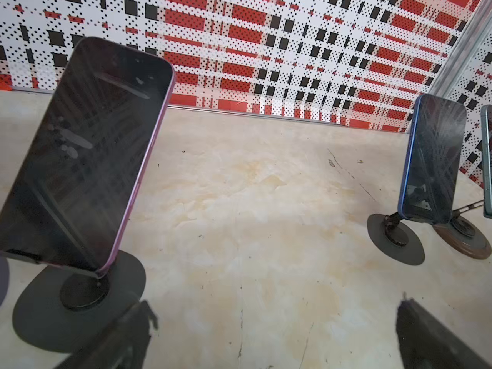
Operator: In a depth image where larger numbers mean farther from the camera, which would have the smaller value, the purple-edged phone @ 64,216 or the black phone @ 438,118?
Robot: The purple-edged phone.
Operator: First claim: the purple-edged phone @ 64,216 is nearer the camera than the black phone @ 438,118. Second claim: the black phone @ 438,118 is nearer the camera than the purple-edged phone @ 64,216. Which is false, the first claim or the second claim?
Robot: The second claim.
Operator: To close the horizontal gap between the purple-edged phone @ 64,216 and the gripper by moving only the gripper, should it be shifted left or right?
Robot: Left.
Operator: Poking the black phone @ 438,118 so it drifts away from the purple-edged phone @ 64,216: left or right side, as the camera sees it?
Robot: Left.
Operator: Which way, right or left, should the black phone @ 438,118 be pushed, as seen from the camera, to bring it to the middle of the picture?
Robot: Left.
